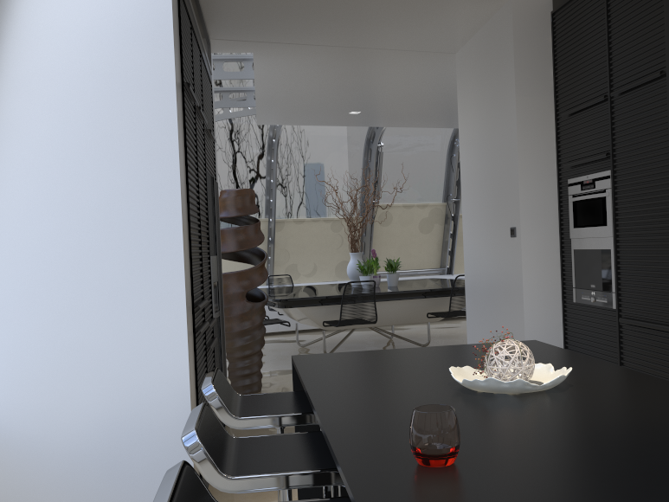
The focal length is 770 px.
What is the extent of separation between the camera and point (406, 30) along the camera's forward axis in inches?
231

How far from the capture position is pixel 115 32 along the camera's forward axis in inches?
134

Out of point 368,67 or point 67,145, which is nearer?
point 67,145

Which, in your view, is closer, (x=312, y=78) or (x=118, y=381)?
(x=118, y=381)

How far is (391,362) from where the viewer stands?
8.94ft

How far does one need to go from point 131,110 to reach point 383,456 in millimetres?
2365

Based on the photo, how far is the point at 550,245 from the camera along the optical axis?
5.18 meters

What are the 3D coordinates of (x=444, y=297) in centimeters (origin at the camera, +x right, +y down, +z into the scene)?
(129, 54, 893)

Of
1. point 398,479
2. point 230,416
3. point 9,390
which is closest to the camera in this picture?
point 398,479

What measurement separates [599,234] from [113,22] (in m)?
2.96

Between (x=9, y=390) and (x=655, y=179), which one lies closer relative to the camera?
(x=9, y=390)

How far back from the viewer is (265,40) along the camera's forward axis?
6.00m

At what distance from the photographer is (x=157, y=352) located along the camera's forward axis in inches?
135

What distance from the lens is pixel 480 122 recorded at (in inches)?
235

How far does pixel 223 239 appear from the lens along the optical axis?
22.3 ft

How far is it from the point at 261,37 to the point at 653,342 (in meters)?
3.63

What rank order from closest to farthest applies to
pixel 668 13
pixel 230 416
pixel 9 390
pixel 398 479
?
pixel 398 479, pixel 230 416, pixel 9 390, pixel 668 13

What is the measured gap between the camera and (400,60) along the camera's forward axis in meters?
6.79

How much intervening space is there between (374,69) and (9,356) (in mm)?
4674

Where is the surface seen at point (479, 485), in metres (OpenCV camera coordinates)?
(0.25, 0.40, 1.30)

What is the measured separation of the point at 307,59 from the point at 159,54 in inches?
133

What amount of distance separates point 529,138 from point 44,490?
11.9 feet

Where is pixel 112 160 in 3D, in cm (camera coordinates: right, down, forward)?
(-97, -40, 340)
